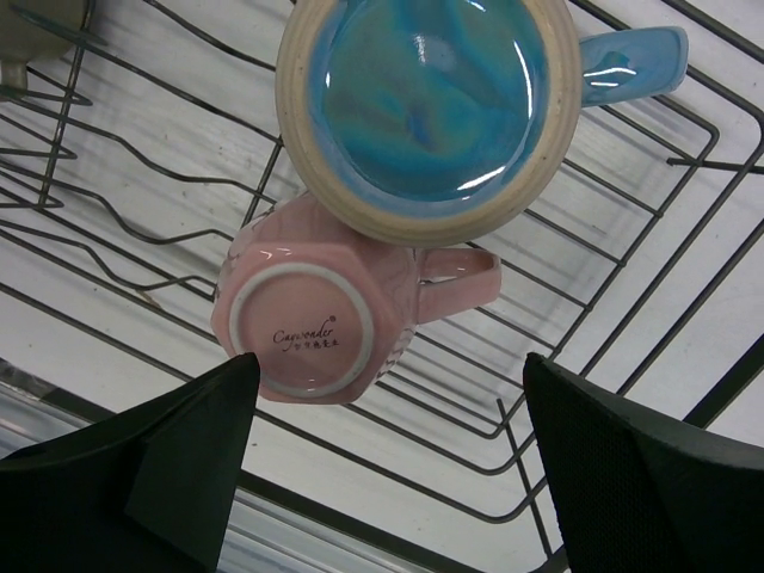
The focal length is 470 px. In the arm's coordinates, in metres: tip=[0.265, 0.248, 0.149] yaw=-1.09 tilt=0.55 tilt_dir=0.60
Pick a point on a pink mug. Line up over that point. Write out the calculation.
Pink mug: pixel (313, 324)
Spot straight below the gripper: (387, 345)
Offset right in the picture ≈ -0.023 m
Offset up in the picture ≈ 0.008 m
Picture right, in the arm's axes = (cos(yaw), sin(yaw)) = (cos(-1.09), sin(-1.09)) = (0.462, -0.887)
Picture up, in the arm's axes = (-sin(yaw), cos(yaw)) = (0.887, 0.462)
Move = offset right * picture right + offset up * picture up = -0.023 * (0.462, -0.887) + 0.008 * (0.887, 0.462) = (-0.004, 0.024) m
Goal = tip + move = (0.265, 0.248) + (-0.004, 0.024) = (0.261, 0.272) m
Distance to move = sqrt((-0.004)^2 + 0.024^2) = 0.024 m
Lined up before the move (within 0.02 m)? 0.024 >= 0.02, so no
